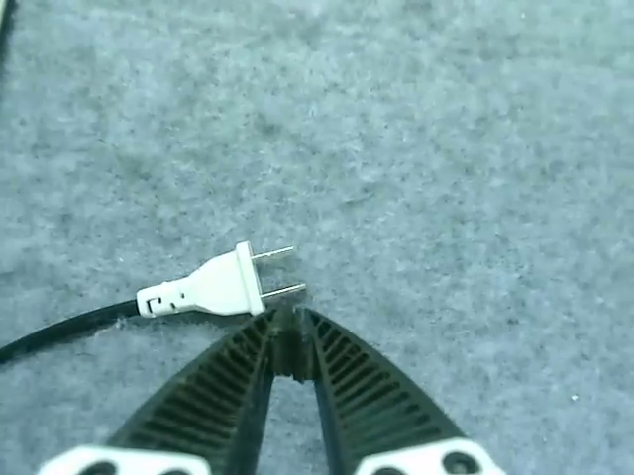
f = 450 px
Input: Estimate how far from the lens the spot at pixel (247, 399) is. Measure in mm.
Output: 92 mm, roughly.
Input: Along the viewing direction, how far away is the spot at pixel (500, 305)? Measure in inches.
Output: 6.1 in, roughly.
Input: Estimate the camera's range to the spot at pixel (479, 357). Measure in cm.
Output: Approximately 15.4 cm.
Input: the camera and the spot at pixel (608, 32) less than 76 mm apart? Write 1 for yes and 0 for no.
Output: 0
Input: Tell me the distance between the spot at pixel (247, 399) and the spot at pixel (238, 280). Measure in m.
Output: Just about 0.052 m.
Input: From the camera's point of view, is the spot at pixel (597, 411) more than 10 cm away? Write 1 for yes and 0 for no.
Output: 1
